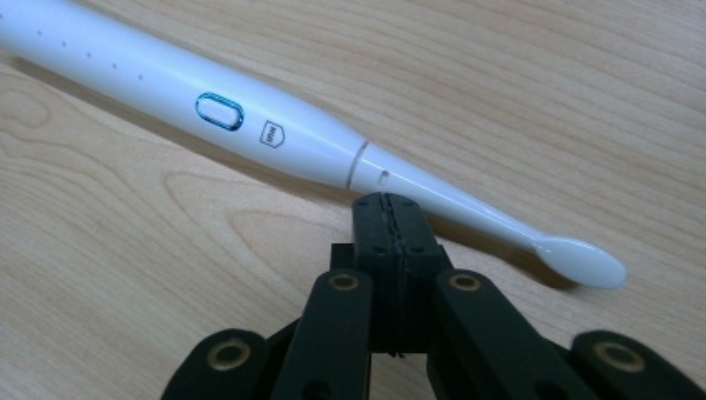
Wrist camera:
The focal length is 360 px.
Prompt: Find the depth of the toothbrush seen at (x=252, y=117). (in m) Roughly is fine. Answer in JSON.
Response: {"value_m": 0.11}

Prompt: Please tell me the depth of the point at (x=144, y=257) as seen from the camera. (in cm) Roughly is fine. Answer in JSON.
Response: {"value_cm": 12}

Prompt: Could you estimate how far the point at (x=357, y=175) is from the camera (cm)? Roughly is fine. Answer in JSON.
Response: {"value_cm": 9}

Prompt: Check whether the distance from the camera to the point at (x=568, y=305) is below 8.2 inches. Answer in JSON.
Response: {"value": true}

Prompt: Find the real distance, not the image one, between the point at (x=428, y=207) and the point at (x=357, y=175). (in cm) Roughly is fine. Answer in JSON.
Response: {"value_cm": 2}

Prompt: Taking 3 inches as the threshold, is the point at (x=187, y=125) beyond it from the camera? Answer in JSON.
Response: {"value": true}

